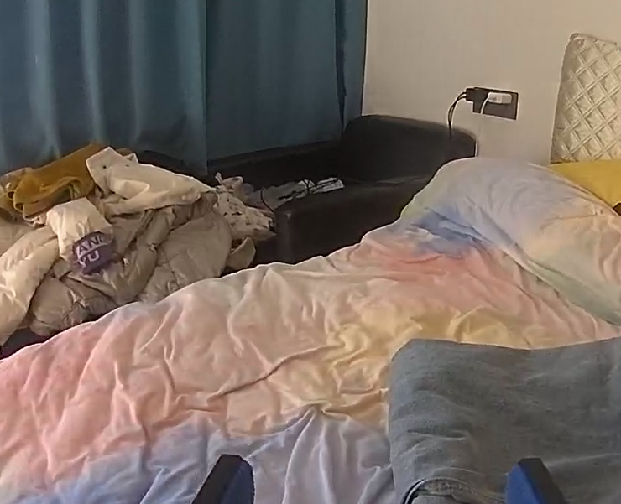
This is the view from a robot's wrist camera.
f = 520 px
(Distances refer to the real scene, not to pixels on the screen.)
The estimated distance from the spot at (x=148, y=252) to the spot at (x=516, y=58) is 1123 mm.
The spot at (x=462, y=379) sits 476 mm from the camera.
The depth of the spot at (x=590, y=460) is 395 mm.
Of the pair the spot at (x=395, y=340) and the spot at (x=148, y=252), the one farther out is the spot at (x=148, y=252).
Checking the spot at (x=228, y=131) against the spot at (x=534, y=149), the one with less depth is the spot at (x=534, y=149).
